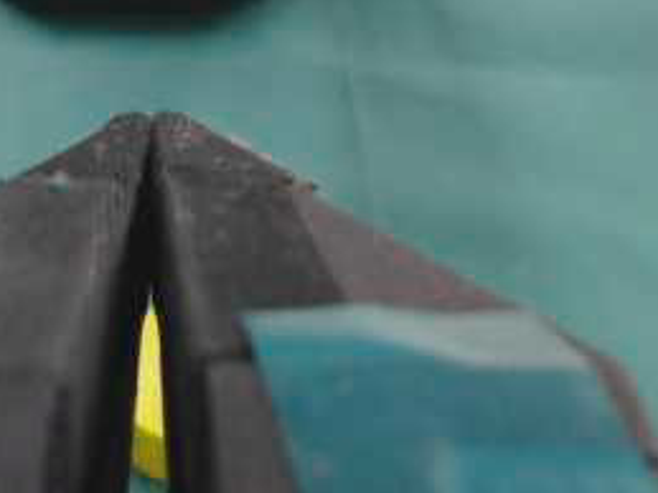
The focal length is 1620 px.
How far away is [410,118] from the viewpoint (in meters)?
0.71

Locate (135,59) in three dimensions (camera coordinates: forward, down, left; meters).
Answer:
(0.726, -0.084, 0.087)

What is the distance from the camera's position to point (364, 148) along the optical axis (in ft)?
2.25

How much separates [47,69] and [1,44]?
30 millimetres

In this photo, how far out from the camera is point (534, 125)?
2.322 feet

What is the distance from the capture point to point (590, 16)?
786mm

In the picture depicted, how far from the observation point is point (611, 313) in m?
0.13

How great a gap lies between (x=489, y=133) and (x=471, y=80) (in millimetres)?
46

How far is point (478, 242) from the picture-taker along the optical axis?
2.088ft

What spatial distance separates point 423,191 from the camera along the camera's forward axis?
2.180 feet

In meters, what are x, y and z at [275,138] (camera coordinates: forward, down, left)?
(0.685, -0.045, 0.022)

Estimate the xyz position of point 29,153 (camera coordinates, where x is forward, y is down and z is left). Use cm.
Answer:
(66.1, -3.8, 12.3)

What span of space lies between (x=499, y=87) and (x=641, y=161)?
0.247ft

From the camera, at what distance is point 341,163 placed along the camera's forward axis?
67.5 centimetres

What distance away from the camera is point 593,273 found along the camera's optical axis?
134 millimetres
